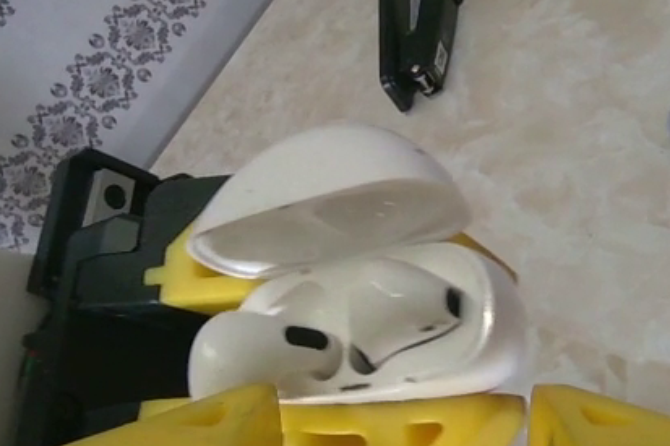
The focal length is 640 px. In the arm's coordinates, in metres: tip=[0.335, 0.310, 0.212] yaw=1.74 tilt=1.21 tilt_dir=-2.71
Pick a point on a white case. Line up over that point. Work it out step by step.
White case: pixel (352, 205)
Where the gripper would land: (428, 427)
Offset right in the image ≈ 0.005 m, after correcting for the viewing angle (in raw pixels, the point is left of the landing spot)
Offset up in the image ≈ 0.023 m
Image right, in the arm's axes = (cos(yaw), sin(yaw)) = (cos(1.74), sin(1.74)) = (-0.168, 0.986)
Image up, in the arm's axes = (-sin(yaw), cos(yaw)) = (-0.986, -0.168)
Move = offset right × image right + offset up × image up = 0.005 × (-0.168, 0.986) + 0.023 × (-0.986, -0.168) = (-0.024, 0.001) m
Goal = tip + move = (0.335, 0.310) + (-0.024, 0.001) = (0.311, 0.311) m
Distance to move = √((-0.024)² + 0.001²) = 0.024 m
Lined up already (within 0.02 m)? 0.024 ≥ 0.02, so no
